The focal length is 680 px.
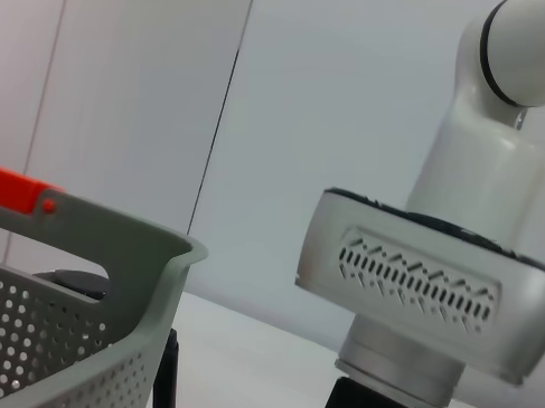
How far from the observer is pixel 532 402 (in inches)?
34.11

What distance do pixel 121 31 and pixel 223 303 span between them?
1.381 ft

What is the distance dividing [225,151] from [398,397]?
0.657m

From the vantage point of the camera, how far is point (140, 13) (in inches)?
29.64

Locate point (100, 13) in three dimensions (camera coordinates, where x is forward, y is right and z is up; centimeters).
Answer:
(68.6, -17.0, 18.8)

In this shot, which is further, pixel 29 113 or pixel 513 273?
pixel 29 113

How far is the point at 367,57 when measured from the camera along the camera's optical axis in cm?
91.3

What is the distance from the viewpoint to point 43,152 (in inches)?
26.05

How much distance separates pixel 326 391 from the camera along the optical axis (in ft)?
2.468

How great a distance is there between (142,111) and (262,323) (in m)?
0.326

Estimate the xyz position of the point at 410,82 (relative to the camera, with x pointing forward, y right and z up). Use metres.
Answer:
(0.899, 0.180, 0.159)

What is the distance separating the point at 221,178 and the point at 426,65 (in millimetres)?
320

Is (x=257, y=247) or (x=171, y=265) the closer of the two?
(x=171, y=265)

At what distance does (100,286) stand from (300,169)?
19.60 inches

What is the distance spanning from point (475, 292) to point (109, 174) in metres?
0.553

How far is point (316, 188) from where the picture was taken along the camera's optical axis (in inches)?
36.97

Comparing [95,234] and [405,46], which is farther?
[405,46]

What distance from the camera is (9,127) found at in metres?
0.607

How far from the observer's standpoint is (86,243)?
1.440 ft

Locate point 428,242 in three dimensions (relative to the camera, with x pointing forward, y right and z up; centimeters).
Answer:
(33.3, 7.6, -1.9)

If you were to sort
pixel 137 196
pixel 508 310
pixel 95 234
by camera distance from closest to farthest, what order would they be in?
pixel 508 310 → pixel 95 234 → pixel 137 196

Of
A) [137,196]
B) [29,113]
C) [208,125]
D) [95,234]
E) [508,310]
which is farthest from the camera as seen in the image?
[208,125]

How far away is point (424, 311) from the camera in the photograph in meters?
0.331
